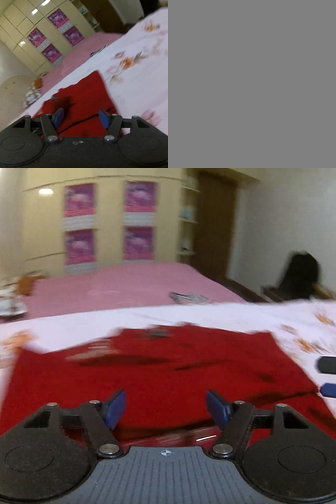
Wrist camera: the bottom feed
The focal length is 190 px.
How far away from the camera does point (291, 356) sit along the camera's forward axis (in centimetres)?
33.5

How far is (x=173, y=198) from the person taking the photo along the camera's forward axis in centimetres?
207.3

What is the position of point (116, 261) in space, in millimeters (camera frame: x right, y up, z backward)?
(-654, 962, -2339)

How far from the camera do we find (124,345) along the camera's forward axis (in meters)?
0.31

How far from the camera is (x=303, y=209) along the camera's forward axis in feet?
5.37

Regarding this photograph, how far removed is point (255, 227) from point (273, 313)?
2944mm

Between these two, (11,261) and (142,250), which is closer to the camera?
(11,261)

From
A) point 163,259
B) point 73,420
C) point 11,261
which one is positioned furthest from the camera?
point 163,259

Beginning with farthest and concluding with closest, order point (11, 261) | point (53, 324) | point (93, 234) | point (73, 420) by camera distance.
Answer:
point (93, 234) → point (11, 261) → point (53, 324) → point (73, 420)

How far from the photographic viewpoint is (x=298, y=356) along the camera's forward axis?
33.4 cm

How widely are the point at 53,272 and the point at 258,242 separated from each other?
3.02m

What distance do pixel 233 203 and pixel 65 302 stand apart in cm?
316.5

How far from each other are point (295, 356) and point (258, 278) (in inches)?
117.19

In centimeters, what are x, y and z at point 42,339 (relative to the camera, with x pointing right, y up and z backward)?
(-24.5, -0.4, -32.6)

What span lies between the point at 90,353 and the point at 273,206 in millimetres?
3140

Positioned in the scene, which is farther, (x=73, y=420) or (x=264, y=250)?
(x=264, y=250)

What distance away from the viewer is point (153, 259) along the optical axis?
8.088ft

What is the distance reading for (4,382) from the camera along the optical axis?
8.94 inches

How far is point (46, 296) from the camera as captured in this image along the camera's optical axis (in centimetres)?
130.7

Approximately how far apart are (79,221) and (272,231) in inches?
103.66

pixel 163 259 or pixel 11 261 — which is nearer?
pixel 11 261

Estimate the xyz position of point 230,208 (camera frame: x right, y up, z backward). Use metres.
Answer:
(1.064, 2.221, -2.736)

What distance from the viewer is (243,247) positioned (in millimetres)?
3007
